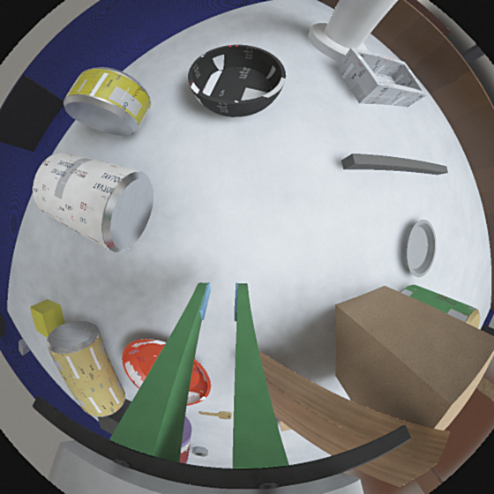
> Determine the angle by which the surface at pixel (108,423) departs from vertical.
90 degrees
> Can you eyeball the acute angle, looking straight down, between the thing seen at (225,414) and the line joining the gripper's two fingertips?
7 degrees
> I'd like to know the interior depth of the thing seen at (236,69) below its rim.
2.8cm
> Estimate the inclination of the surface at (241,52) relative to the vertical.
4 degrees
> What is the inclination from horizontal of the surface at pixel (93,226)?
25 degrees
